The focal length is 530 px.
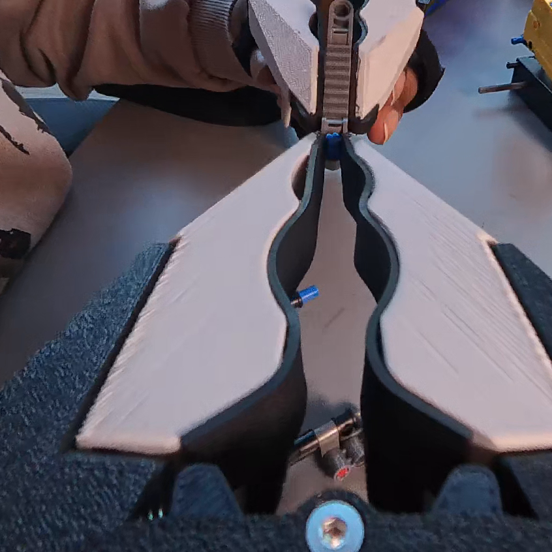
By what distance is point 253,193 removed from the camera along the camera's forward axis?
109mm

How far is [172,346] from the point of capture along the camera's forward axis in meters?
0.08

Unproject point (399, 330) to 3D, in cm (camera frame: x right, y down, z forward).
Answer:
(1.9, 0.7, 7.9)

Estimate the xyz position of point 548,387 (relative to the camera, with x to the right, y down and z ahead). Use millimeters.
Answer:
(37, 14, 69)

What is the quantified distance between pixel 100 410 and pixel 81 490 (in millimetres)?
10

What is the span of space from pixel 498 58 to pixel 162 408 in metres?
0.43

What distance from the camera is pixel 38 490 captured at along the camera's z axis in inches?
2.64

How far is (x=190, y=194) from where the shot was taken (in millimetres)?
317

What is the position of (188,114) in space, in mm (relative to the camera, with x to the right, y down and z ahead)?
(-61, -120, 375)

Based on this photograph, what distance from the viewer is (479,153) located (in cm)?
32.0

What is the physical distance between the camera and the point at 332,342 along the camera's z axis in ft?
0.79

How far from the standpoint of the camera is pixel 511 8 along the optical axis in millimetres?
471

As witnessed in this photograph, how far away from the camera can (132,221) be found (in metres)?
0.31

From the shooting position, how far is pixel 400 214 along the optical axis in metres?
0.10
